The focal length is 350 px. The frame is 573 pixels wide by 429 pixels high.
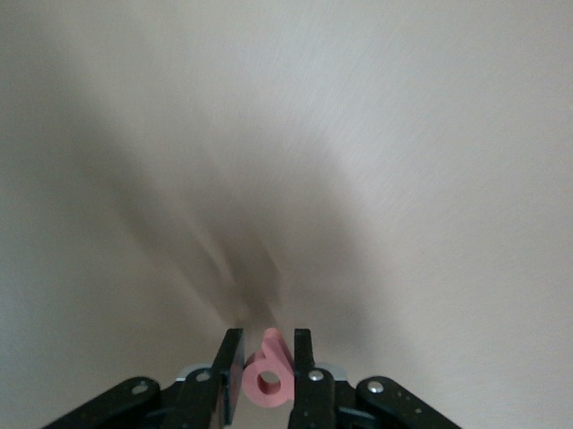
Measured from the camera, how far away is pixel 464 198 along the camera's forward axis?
168 millimetres

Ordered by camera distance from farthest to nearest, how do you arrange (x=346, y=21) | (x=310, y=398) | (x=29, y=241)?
(x=29, y=241), (x=346, y=21), (x=310, y=398)

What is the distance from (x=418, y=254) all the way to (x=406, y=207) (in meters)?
0.025

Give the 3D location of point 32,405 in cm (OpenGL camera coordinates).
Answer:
(-14.4, -10.5, -19.4)

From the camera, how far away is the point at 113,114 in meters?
0.166

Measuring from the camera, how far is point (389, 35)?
0.157m

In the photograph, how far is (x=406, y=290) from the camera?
6.96 inches

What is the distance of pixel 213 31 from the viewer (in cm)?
15.9

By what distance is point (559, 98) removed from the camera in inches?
6.28

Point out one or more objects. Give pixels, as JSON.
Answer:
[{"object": "pink round-bowled letter", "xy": [267, 376]}]

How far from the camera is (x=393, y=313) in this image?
0.179m

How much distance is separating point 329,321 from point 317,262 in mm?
33

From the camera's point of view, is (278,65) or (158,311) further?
(158,311)

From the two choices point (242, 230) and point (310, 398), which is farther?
point (242, 230)

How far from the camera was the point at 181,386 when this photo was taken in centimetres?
11.8

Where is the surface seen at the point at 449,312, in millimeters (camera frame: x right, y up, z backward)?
(83, -49, -178)

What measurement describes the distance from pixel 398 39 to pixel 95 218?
0.558 feet

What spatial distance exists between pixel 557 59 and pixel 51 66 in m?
0.235
